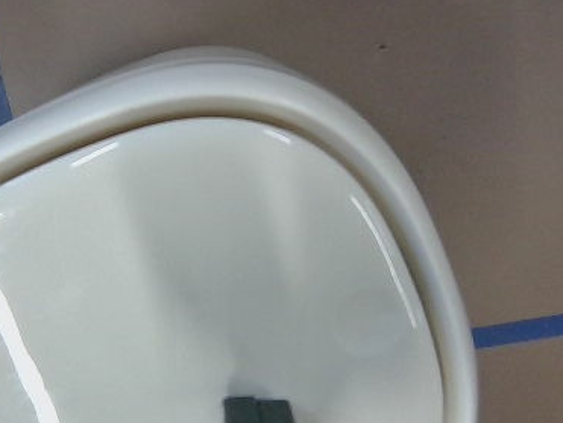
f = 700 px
**what is distance between the surface at (144, 408) and the surface at (41, 294)
Report lengths in centimetres. Format: JSON**
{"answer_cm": 3.6}

**When you look at this picture and think about how far things are from the camera, which would you say is nearer, the surface at (41, 294) or the surface at (510, 9)? Format: JSON**
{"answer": "surface at (41, 294)"}

**Need depth of the surface at (530, 138) from the camera. Report lengths in centimetres. Format: JSON**
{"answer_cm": 28.7}

**depth from camera for the surface at (140, 149)
Report lengths in centimetres. Format: JSON**
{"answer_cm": 13.9}

